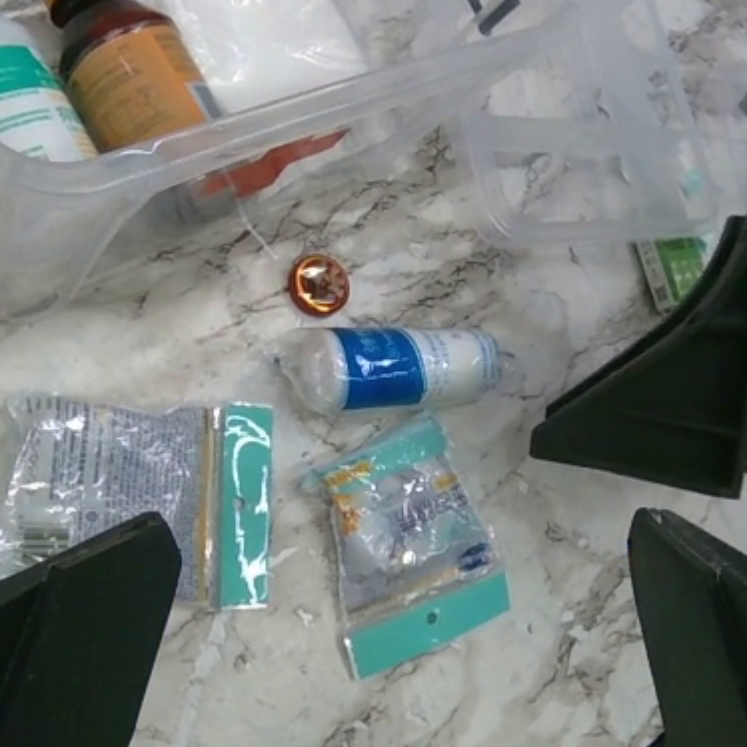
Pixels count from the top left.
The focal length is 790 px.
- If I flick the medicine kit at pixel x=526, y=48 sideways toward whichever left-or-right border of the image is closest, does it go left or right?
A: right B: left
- A
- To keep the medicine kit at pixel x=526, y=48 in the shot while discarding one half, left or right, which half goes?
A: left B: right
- A
